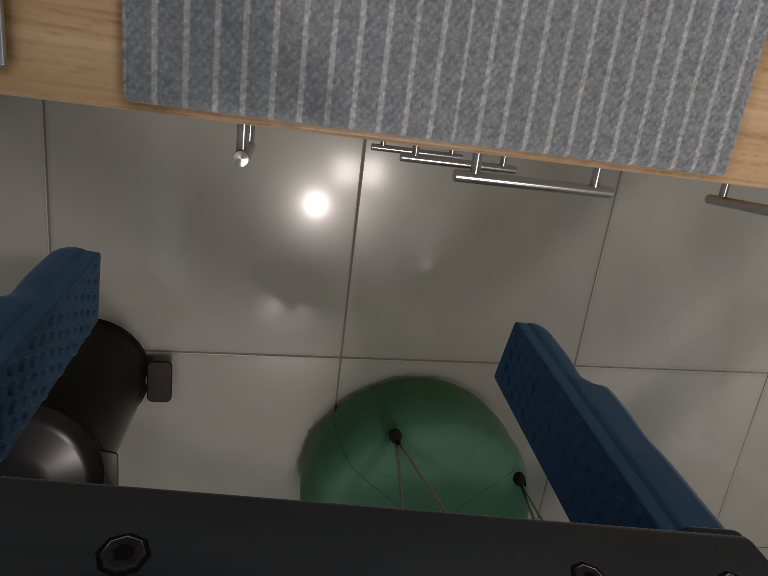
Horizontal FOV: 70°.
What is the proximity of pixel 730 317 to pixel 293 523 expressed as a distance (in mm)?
1679

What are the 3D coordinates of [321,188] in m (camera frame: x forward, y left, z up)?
(1.158, 0.131, 0.209)

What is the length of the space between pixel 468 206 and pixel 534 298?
0.290 metres

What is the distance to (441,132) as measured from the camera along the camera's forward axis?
352mm

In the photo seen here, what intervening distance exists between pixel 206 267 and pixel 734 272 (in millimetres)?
1301

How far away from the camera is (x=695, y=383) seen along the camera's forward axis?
1.503 m

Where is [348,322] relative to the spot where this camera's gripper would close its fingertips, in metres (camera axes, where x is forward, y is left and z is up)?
(1.109, 0.063, -0.070)

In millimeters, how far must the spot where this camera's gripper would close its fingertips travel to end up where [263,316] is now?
1095

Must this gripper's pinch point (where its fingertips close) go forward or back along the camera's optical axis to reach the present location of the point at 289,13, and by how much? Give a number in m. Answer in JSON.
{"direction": "forward", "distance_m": 0.164}

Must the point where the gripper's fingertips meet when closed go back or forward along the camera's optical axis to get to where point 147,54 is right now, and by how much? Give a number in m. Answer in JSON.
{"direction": "forward", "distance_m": 0.157}

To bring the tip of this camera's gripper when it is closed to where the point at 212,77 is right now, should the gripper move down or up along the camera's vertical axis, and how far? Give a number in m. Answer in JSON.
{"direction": "up", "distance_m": 0.130}

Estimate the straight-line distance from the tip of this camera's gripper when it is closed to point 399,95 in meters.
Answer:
0.230

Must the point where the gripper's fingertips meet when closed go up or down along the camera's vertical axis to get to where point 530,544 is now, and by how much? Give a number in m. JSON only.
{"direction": "down", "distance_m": 0.022}

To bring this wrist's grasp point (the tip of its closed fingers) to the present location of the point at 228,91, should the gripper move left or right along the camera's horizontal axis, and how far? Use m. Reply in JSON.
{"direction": "left", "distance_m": 0.073}

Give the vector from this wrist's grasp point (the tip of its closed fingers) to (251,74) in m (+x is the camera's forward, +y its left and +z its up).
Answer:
(0.170, 0.059, 0.133)

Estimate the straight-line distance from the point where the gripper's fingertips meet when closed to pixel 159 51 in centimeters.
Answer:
23.7

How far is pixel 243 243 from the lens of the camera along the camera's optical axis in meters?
1.161

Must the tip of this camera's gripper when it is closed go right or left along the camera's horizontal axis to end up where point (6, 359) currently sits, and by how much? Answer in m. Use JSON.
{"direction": "left", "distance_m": 0.045}

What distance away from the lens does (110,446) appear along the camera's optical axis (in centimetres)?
91.7

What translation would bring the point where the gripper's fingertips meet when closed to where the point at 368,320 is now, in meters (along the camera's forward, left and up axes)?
(1.116, 0.018, -0.066)
